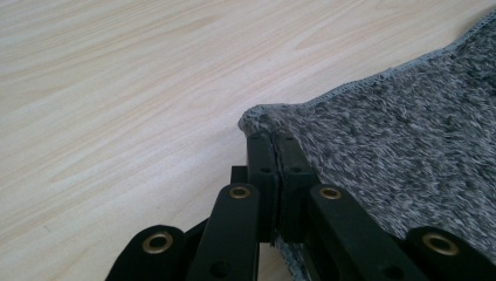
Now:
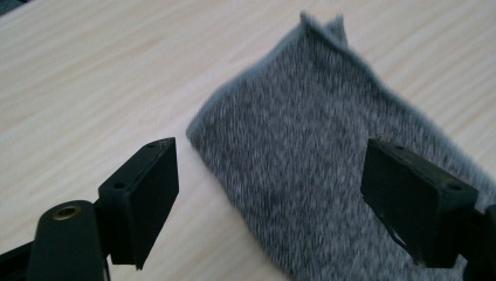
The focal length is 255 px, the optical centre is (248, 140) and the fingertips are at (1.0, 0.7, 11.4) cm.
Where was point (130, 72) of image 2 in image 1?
[179, 50]
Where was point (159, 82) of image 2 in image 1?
[214, 63]
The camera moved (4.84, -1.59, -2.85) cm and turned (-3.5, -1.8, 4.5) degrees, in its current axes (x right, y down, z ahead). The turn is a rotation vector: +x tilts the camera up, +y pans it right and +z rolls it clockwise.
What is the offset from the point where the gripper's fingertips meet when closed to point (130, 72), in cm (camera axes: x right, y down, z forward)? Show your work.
Match in image 1: (179, 50)
Lens distortion: small
Corrected for the turn = (179, 50) rotated by (3.5, 1.8, -4.5) degrees = (178, 38)
Shift in x = 178 - 130 = 48 px
Pixels from centre = 178 - 248 = -70 px
Depth = (focal length * move right - pixels from centre * move ahead) / shift = (255 * 4.84 - (-70) * (-2.85)) / 48 = (1234.2 - 199.5) / 48 = 1034.7 / 48 = 21.6 cm
Right of the camera = (x - centre x) * depth / focal length = (130 - 248) * 21.6 / 255 = -10.0 cm
Down from the camera = (y - centre y) * depth / focal length = (72 - 140) * 21.6 / 255 = -5.8 cm
Offset = (right, down, depth) - fingertips = (-10.0, -5.8, 21.6) - (1.0, 0.7, 11.4) = (-11.0, -6.5, 10.2) cm
Between the fingers? no
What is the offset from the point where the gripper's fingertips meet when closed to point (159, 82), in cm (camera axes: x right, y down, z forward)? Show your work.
Match in image 1: (214, 63)
Lens distortion: small
Corrected for the turn = (214, 63) rotated by (3.5, 1.8, -4.5) degrees = (215, 49)
Shift in x = 215 - 159 = 56 px
Pixels from centre = 215 - 248 = -33 px
Depth = (focal length * move right - pixels from centre * move ahead) / shift = (255 * 4.84 - (-33) * (-2.85)) / 56 = (1234.2 - 94.05) / 56 = 1140.15 / 56 = 20.4 cm
Right of the camera = (x - centre x) * depth / focal length = (159 - 248) * 20.4 / 255 = -7.1 cm
Down from the camera = (y - centre y) * depth / focal length = (82 - 140) * 20.4 / 255 = -4.6 cm
Offset = (right, down, depth) - fingertips = (-7.1, -4.6, 20.4) - (1.0, 0.7, 11.4) = (-8.1, -5.3, 9.0) cm
Between the fingers? no
